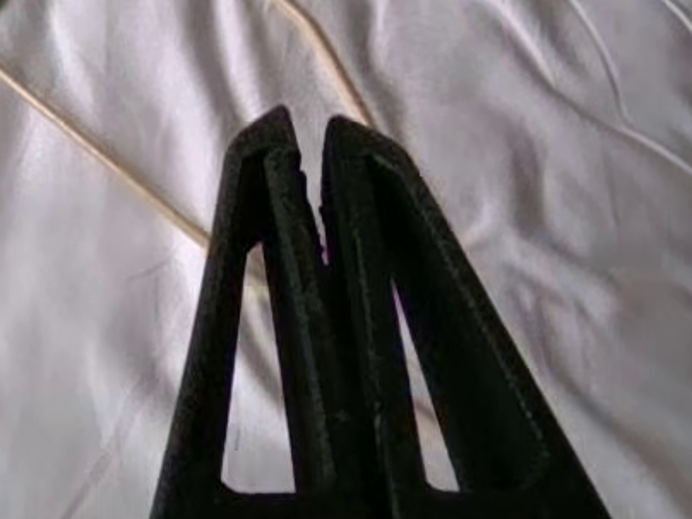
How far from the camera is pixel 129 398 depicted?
0.359 m

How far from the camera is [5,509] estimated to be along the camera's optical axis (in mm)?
337

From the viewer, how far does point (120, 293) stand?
1.247 ft

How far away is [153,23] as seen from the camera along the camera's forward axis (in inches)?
17.30

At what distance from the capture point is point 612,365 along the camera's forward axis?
0.384 metres

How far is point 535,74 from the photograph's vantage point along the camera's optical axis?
0.443 metres

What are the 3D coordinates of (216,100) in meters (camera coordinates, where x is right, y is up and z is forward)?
(-0.052, 0.062, 0.424)

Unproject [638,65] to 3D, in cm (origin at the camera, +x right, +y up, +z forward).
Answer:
(11.6, 7.8, 45.2)

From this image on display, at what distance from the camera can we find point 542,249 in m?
0.403

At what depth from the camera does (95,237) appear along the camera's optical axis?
15.40 inches

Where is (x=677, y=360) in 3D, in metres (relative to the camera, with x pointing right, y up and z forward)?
(0.111, -0.034, 0.389)

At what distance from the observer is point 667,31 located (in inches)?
18.23
